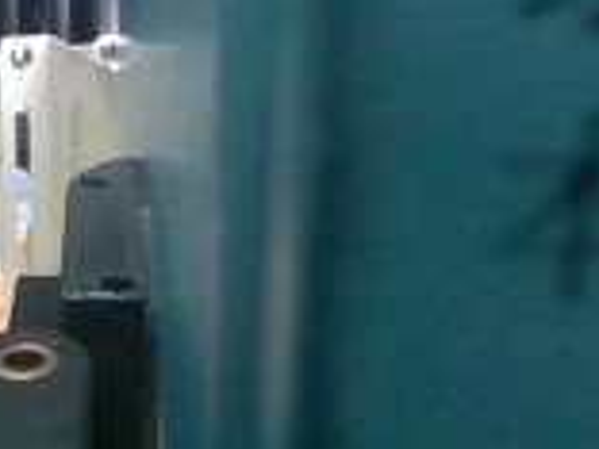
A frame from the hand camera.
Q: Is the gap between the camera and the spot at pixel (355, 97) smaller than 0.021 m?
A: nope
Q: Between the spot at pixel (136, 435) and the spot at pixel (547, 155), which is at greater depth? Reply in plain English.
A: My answer is the spot at pixel (136, 435).
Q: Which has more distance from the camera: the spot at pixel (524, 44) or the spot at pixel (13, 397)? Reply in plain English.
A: The spot at pixel (13, 397) is farther.
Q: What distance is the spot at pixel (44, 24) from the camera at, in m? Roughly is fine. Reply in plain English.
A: Roughly 2.02 m.
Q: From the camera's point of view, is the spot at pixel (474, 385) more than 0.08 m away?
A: nope
